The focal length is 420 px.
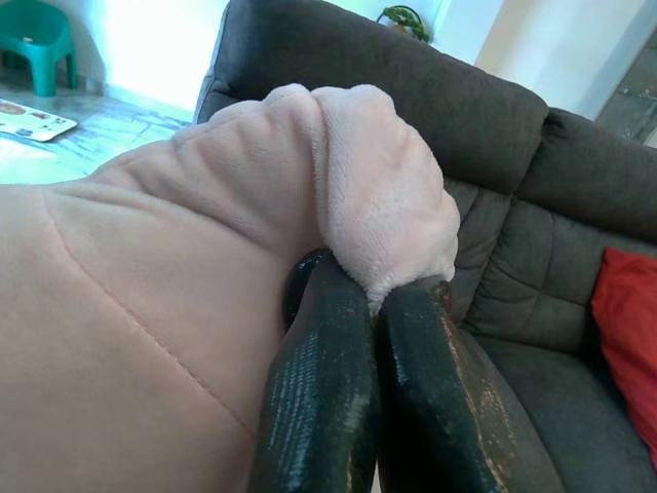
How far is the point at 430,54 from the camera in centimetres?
83.3

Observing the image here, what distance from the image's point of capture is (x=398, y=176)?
3.79 inches

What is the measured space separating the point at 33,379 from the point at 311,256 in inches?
2.36

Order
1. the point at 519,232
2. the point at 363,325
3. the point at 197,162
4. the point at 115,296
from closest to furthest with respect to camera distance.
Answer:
the point at 363,325 < the point at 115,296 < the point at 197,162 < the point at 519,232

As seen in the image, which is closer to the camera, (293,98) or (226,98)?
(293,98)

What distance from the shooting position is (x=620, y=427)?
83.0 cm

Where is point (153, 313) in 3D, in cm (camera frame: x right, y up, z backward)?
(-3.8, -1.6, -8.9)

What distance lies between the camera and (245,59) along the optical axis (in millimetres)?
762

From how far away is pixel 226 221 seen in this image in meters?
0.11

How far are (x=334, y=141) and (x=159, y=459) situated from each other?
2.96 inches

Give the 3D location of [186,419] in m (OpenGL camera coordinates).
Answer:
(-0.028, -0.035, -0.080)

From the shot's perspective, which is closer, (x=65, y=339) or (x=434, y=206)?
(x=65, y=339)

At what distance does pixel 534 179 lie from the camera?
94.1cm

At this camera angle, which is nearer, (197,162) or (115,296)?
(115,296)

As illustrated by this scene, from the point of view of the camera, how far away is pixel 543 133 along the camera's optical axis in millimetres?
927

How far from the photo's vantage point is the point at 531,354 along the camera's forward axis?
3.126 ft

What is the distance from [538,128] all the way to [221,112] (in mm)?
949

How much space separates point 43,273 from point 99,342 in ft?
0.06

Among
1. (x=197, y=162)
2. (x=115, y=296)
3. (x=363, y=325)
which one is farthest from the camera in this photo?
(x=197, y=162)

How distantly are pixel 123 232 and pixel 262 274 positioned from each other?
0.03 metres

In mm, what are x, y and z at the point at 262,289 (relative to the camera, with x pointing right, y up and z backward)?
(-17, -12, -103)

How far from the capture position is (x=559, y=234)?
974 mm
